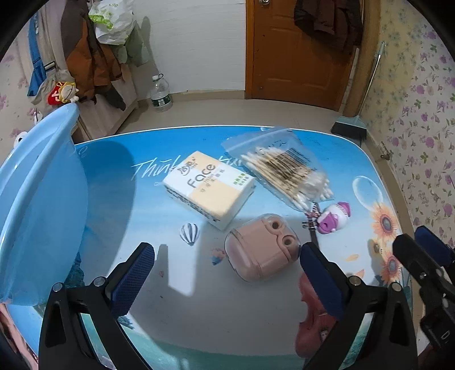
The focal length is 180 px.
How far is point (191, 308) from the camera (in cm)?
10.2
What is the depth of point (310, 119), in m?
1.172
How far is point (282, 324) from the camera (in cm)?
9.2
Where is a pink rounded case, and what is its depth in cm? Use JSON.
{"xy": [259, 248], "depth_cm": 10.0}
